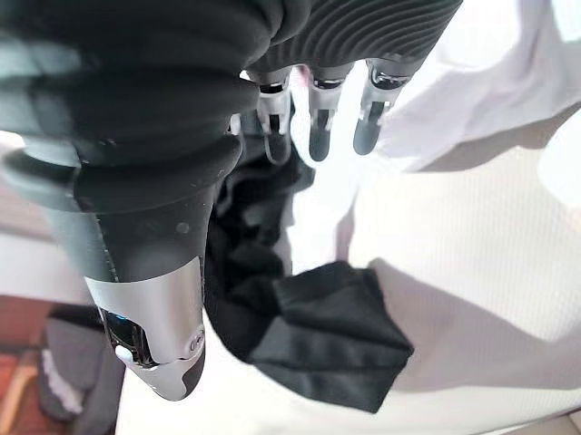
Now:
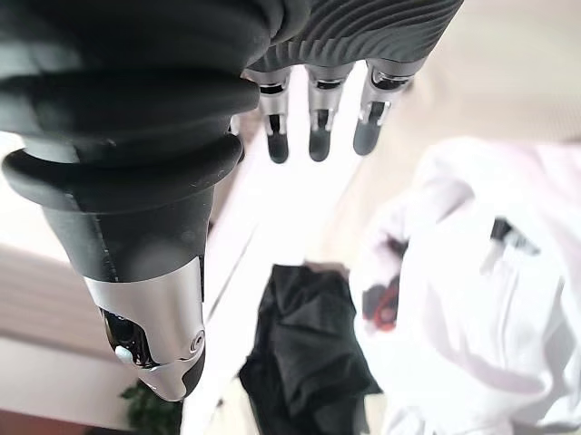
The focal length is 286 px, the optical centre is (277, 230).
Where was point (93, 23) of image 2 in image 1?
on the gripper
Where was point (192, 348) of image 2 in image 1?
on the gripper
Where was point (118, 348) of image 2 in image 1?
on the gripper
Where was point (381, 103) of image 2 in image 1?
on the gripper
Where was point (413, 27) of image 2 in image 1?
on the gripper
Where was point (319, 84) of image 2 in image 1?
on the gripper
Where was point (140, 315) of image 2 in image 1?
on the gripper
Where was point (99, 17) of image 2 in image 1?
on the gripper
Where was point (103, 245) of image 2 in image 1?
on the gripper
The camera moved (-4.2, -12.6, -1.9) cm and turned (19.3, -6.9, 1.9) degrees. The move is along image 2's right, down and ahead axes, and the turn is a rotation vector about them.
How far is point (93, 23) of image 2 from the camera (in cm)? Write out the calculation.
Match in image 1: it moves with the camera, so can't triangulate
Estimated depth ≈ 3.8 cm
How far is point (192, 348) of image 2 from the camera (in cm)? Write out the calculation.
Match in image 1: it moves with the camera, so can't triangulate
Estimated depth ≈ 8.8 cm
